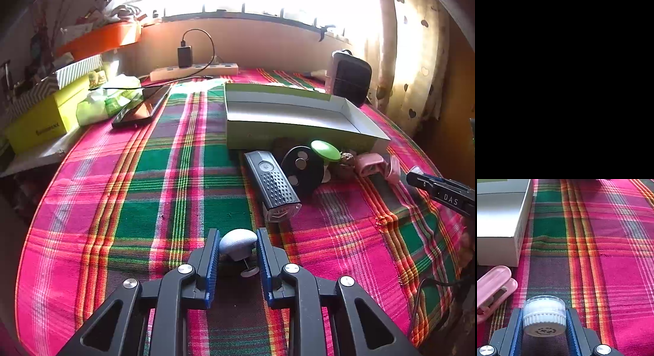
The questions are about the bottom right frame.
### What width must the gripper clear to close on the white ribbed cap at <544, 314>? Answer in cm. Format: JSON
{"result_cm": 2.6}

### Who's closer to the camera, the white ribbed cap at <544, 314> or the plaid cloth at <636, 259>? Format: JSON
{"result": "white ribbed cap"}

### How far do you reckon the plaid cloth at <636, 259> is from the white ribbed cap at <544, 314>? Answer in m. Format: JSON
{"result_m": 0.123}

